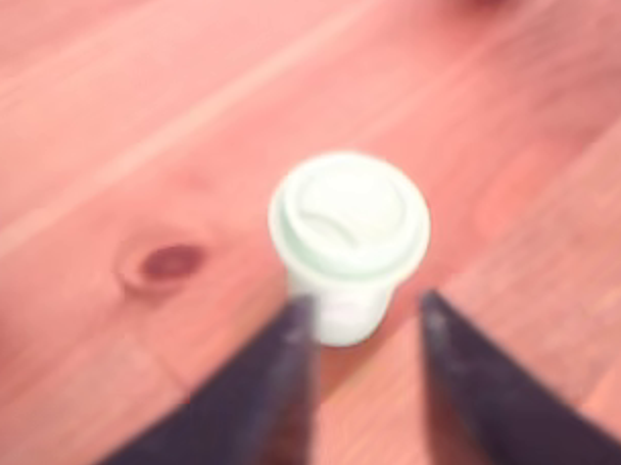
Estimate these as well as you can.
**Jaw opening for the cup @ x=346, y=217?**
1.3 inches.

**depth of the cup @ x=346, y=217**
8.1 inches.

